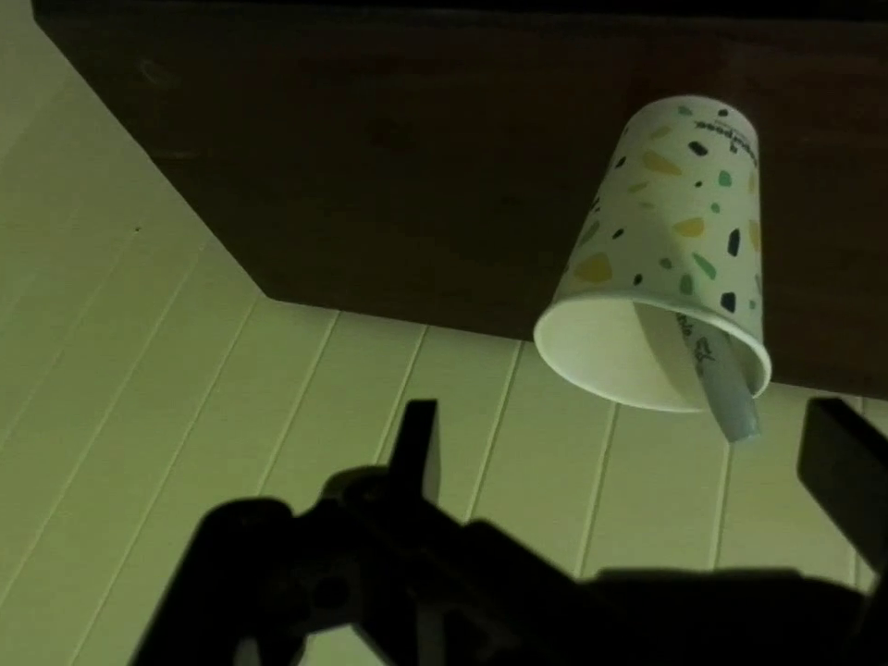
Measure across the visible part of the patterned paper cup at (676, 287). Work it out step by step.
Physical size ≈ 13.0 cm
Edge pixels: (636, 407), (737, 110)
Size in pixels = √((737 − 636)² + (407 − 110)²) = 314 px
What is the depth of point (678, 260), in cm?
23.4
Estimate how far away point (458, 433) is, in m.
0.519
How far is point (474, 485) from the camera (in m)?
0.497
